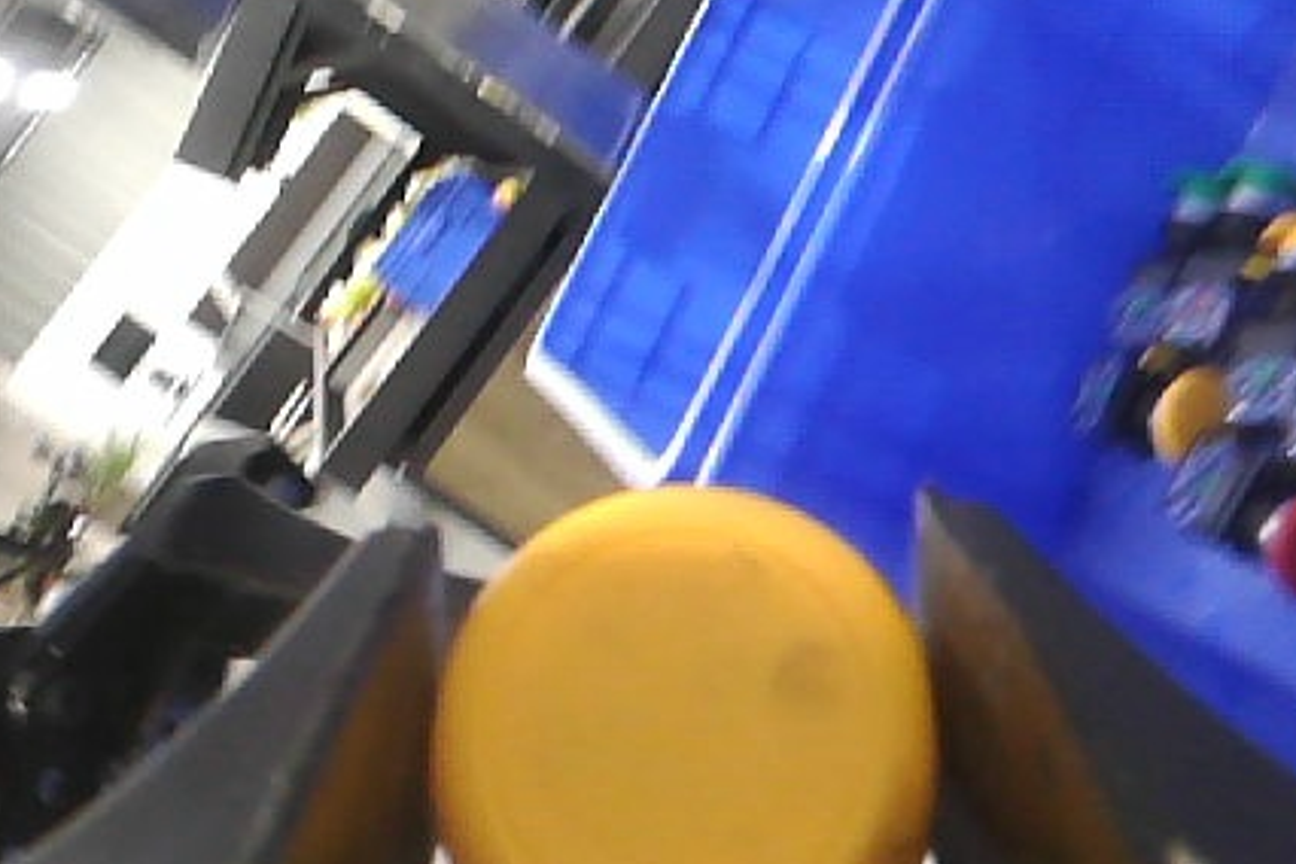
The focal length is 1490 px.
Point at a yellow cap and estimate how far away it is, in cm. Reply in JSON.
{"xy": [682, 762], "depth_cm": 10.4}
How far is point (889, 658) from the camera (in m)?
0.108
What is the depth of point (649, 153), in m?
1.069
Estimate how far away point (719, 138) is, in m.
1.078
